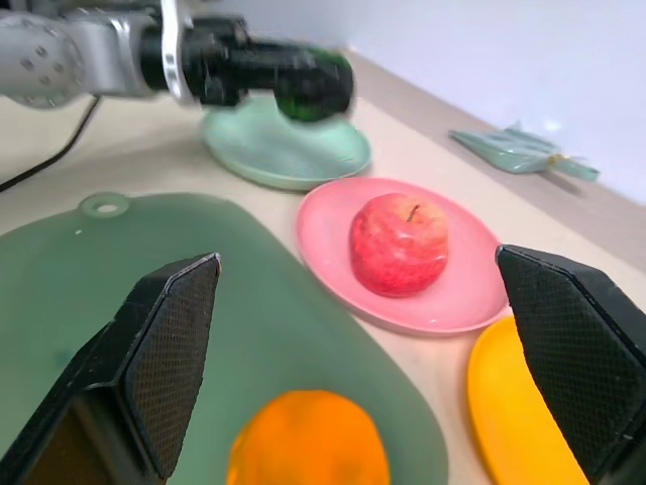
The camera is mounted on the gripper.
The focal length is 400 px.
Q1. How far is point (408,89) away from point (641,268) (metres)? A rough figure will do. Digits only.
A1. 0.49

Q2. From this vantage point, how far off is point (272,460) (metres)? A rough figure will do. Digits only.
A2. 0.16

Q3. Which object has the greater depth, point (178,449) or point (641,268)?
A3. point (641,268)

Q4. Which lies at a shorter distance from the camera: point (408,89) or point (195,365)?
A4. point (195,365)

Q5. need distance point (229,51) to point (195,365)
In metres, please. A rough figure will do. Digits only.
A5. 0.26

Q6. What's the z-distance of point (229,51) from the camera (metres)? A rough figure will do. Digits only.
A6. 0.29

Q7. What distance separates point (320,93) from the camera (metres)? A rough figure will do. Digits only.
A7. 0.31

